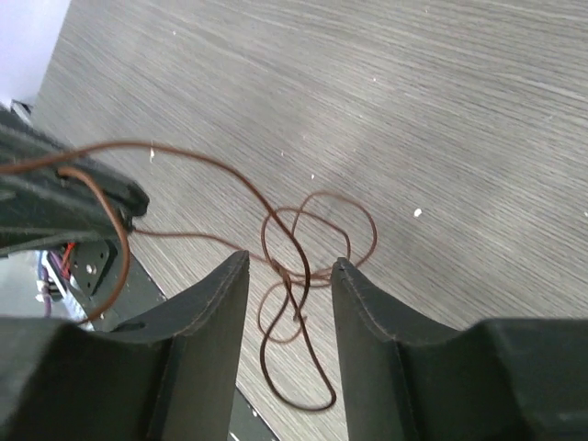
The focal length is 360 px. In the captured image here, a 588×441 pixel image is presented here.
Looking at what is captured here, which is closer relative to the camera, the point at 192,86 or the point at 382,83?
the point at 382,83

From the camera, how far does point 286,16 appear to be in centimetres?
28.7

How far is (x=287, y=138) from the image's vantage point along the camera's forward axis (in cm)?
27.6

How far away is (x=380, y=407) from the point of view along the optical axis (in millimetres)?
66

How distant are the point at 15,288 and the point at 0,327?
0.624 metres

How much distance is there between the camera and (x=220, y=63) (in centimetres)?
32.4

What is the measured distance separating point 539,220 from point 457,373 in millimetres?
179

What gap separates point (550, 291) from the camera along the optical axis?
179 millimetres

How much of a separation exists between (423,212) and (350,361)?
0.143 m

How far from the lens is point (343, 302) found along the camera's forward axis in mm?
108

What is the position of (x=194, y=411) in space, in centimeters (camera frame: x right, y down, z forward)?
(-2.0, 3.8, 7.1)

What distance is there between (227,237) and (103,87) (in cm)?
28.4

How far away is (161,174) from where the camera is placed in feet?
1.173

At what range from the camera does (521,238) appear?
187 mm

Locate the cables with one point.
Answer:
(283, 270)

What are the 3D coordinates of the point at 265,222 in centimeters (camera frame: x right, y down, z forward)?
(-2.3, 0.2, 27.7)

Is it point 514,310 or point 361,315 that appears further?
point 514,310

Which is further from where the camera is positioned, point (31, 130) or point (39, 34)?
point (39, 34)
